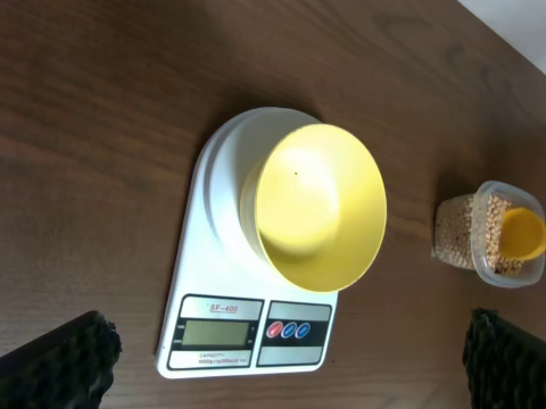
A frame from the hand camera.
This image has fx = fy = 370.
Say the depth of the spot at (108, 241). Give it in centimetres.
26.0

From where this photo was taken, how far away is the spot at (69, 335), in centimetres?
8.2

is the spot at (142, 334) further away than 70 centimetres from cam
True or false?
False

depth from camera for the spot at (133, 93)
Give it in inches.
10.7

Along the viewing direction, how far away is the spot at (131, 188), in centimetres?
26.9

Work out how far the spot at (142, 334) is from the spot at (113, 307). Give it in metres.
0.029

